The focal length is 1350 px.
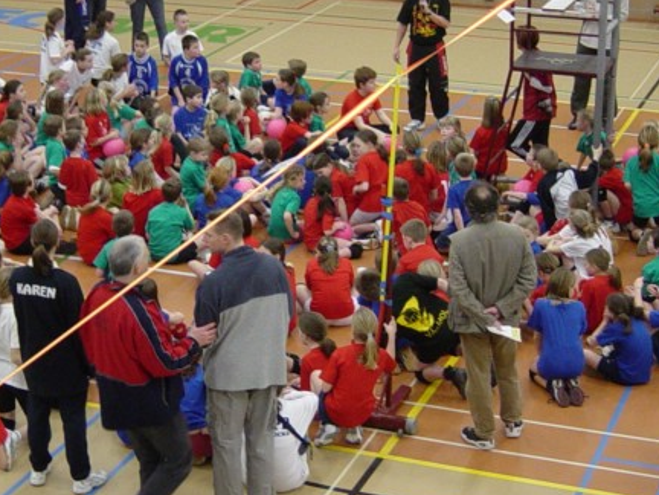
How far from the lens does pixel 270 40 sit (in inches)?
758

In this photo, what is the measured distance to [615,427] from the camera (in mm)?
8949

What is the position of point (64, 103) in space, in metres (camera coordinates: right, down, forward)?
(-2.68, -1.46, 13.68)

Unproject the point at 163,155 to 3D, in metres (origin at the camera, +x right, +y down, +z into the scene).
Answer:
(-1.59, -0.88, 12.94)

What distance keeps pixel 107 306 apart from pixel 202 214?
509cm

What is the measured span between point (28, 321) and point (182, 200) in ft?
12.4

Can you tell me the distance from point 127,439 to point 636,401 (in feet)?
12.3

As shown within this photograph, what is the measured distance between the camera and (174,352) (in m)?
7.06

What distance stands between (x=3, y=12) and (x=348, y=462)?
48.0 ft

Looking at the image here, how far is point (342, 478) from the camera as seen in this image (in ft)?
27.1

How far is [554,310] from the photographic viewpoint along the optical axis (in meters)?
9.13

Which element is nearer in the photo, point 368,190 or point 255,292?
point 255,292

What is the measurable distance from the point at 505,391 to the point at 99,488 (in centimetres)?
261

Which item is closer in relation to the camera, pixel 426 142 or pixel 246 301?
pixel 246 301

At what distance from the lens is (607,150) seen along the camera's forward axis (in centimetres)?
1179

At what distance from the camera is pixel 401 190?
10.5 metres

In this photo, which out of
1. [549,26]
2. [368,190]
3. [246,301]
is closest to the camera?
[246,301]

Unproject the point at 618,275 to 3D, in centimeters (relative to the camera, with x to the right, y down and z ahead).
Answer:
(210, 21, 984)

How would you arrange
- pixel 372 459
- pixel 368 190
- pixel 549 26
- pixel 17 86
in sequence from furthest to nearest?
pixel 549 26 > pixel 17 86 > pixel 368 190 > pixel 372 459

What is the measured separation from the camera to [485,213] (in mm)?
8131

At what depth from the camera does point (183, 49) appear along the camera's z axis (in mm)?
14902

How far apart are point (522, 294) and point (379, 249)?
11.2 feet

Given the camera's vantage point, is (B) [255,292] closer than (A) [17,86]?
Yes
